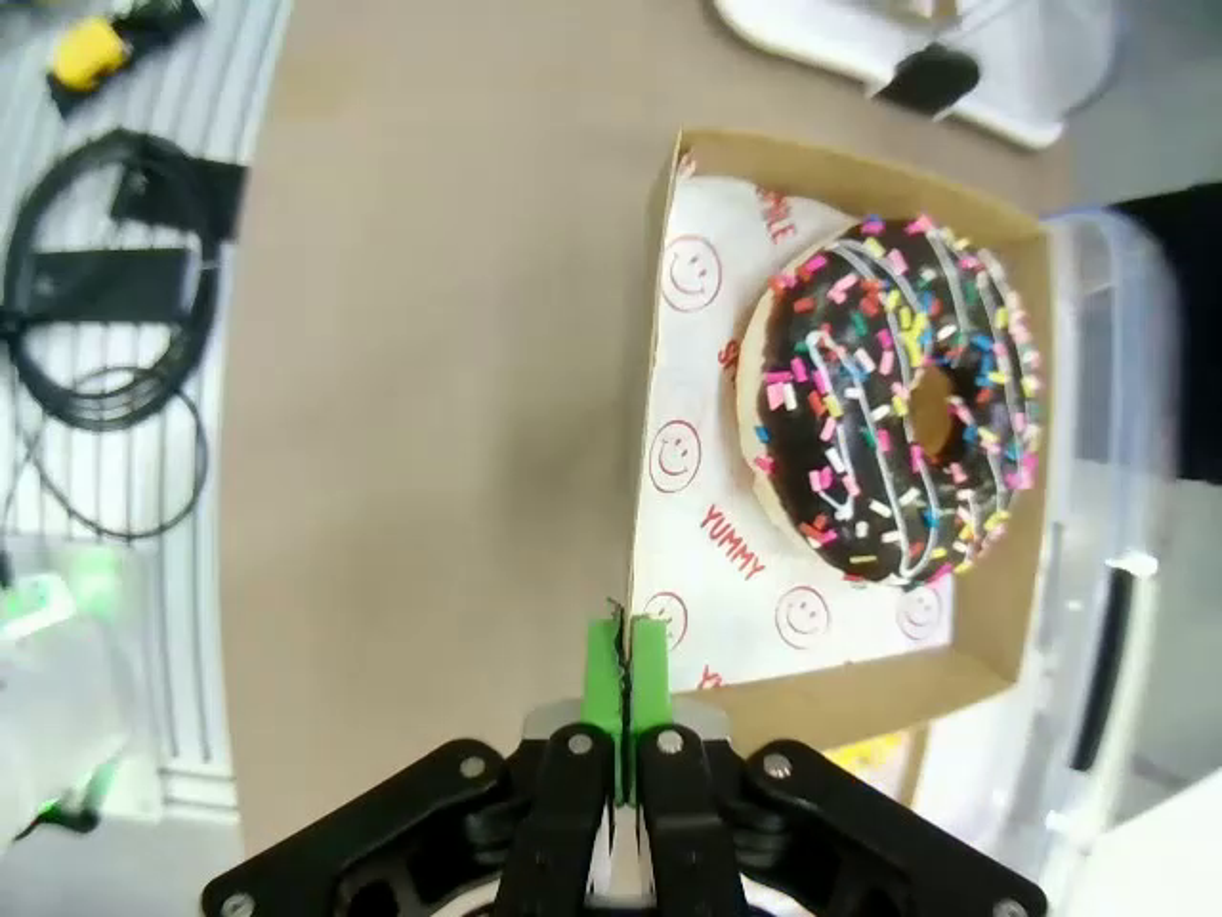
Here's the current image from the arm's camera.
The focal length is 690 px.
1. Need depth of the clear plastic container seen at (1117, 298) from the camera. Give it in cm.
The camera is 24.7 cm from the clear plastic container seen at (1117, 298).
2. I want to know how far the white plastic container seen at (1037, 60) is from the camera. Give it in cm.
That's 40.3 cm.
